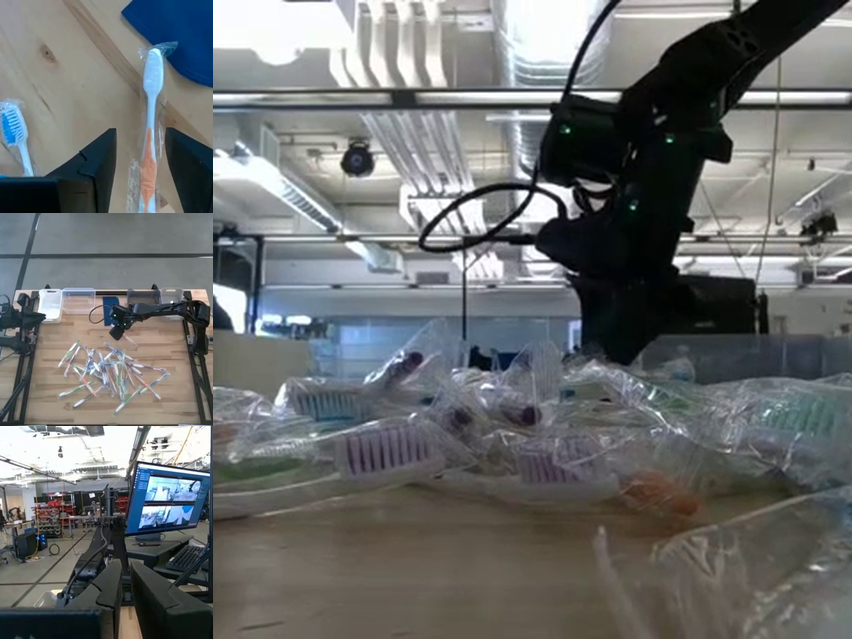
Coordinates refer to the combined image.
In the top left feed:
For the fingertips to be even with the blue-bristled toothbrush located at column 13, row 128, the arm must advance 3.7cm.
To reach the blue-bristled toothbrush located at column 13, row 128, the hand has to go left.
